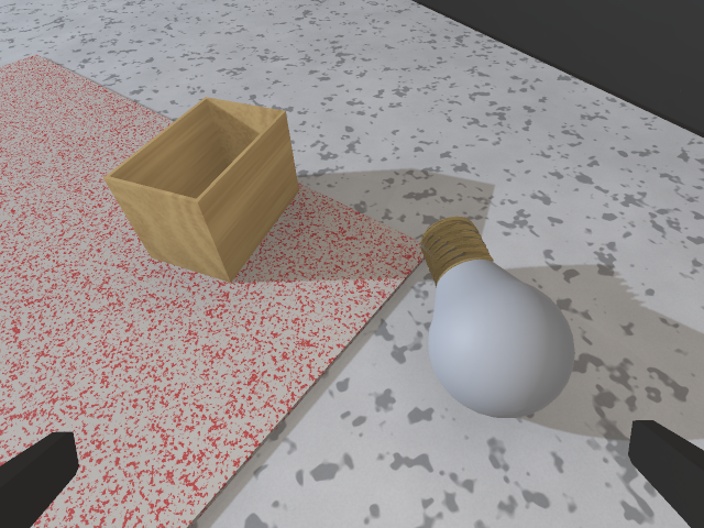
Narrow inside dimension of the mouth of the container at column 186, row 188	4 cm
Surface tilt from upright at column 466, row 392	7 deg
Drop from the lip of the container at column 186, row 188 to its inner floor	5 cm
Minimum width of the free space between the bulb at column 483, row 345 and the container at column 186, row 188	8 cm
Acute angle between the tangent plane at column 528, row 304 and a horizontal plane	12 deg
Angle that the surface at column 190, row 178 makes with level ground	90 deg
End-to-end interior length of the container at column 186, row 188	7 cm
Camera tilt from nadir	41 deg
